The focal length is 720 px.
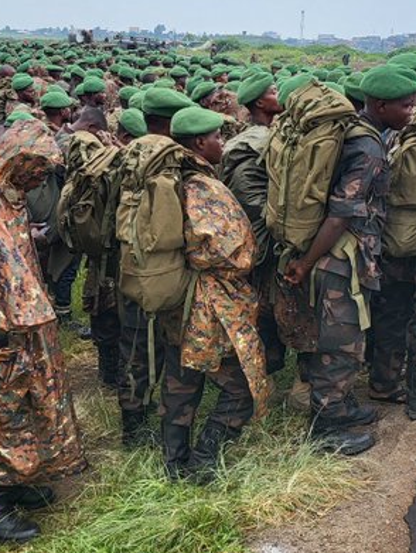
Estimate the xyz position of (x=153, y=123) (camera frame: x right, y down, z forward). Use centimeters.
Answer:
(-31, -88, 409)

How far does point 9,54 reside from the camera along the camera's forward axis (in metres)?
27.6

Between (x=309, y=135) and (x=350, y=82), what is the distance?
2014 millimetres

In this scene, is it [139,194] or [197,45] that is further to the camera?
[197,45]

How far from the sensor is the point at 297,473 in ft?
12.5

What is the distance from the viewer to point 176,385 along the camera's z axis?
3.99 metres

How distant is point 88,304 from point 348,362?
1965 mm

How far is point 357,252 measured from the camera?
3.87 metres

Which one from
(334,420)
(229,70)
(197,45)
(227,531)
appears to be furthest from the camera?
(197,45)

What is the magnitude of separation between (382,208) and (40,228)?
2.76m

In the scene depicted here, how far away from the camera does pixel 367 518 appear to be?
3.50m

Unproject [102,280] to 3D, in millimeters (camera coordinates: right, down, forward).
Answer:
(-690, 16, 4853)

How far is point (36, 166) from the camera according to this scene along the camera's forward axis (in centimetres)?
342

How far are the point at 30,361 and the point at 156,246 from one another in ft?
2.59

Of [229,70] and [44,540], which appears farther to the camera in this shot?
[229,70]

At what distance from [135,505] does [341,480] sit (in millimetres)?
1055

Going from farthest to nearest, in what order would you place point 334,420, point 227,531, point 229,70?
point 229,70 > point 334,420 > point 227,531

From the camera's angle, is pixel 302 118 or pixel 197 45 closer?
pixel 302 118

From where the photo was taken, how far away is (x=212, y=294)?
12.2ft

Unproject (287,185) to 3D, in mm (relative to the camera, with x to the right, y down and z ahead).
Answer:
(423, -483, 3776)

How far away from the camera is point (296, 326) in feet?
14.6

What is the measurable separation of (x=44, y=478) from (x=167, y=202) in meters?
1.51

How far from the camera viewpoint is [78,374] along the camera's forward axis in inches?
230
